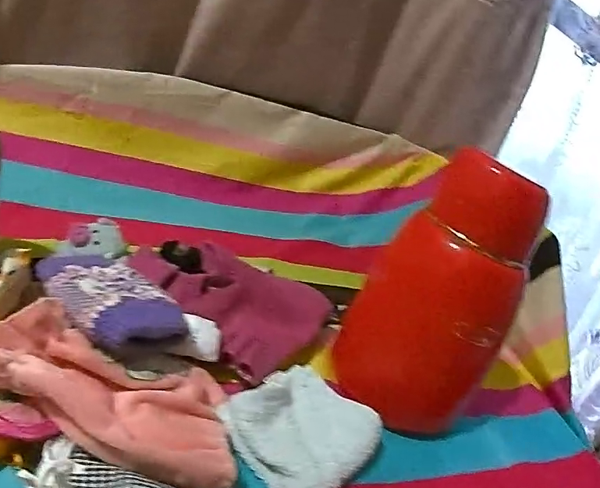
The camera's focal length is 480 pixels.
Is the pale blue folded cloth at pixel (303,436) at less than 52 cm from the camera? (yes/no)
Yes.
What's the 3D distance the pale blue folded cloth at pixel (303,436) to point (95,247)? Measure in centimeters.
They're about 27.9 cm apart.
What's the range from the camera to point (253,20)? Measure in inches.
It's 24.2 in away.
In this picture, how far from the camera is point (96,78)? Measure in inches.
Depth: 22.8 in.
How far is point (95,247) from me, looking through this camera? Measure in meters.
It's about 0.450 m away.
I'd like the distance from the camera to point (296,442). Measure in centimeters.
Roughly 30.4 cm from the viewpoint.
